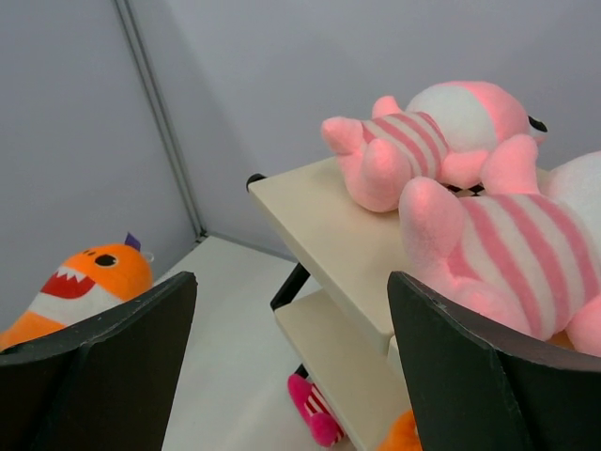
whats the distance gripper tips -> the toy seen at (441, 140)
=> approximately 21.9 centimeters
